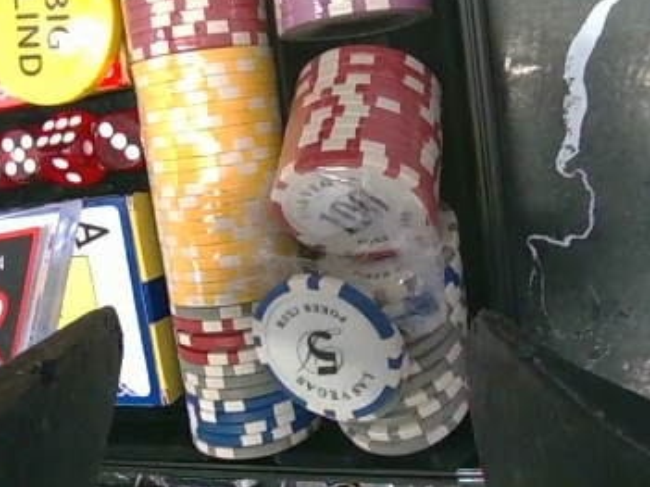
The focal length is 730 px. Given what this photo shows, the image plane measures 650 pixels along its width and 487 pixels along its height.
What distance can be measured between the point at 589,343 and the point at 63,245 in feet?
0.517

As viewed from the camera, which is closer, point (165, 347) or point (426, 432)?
point (426, 432)

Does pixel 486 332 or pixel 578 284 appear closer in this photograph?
pixel 486 332

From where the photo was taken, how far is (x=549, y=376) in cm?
10.6

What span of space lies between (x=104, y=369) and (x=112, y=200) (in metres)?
0.086

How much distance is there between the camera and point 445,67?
0.610 feet

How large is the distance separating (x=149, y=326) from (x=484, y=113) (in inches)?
4.51

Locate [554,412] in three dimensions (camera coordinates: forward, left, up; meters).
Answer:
(0.100, -0.031, -0.023)

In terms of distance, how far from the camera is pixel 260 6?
191 mm

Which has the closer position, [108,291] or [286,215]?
[286,215]

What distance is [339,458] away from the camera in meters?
0.202

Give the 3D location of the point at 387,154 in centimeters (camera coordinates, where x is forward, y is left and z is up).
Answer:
(16.2, -1.4, 2.0)

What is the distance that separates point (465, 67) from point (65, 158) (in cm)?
12.2

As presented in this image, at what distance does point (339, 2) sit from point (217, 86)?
0.038 m

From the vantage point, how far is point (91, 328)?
13.0 cm

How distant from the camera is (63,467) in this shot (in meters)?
0.113

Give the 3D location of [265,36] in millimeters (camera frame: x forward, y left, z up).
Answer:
(193, 16, 56)

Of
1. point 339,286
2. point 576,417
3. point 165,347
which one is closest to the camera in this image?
point 576,417

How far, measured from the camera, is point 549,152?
8.11 inches

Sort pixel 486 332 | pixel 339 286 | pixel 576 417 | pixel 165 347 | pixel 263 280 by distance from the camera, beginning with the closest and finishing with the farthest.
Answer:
pixel 576 417 → pixel 486 332 → pixel 339 286 → pixel 263 280 → pixel 165 347

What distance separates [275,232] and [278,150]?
0.073 feet

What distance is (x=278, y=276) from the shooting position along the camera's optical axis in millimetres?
194

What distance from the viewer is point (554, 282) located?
0.695 feet
